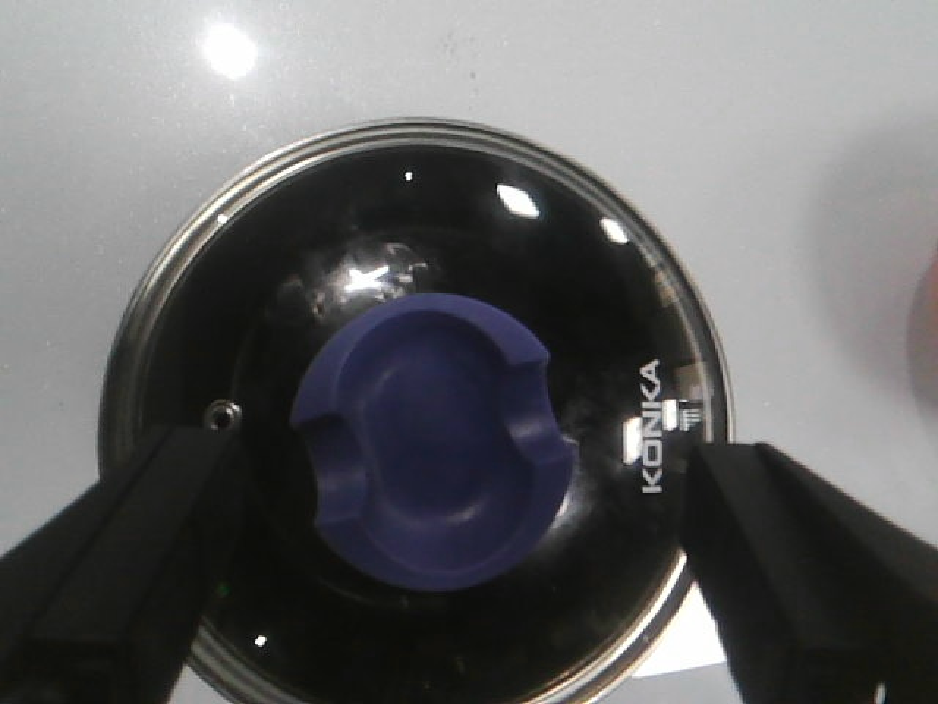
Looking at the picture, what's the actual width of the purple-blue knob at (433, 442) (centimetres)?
5.1 cm.
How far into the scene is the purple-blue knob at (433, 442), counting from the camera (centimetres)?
15.1 cm.
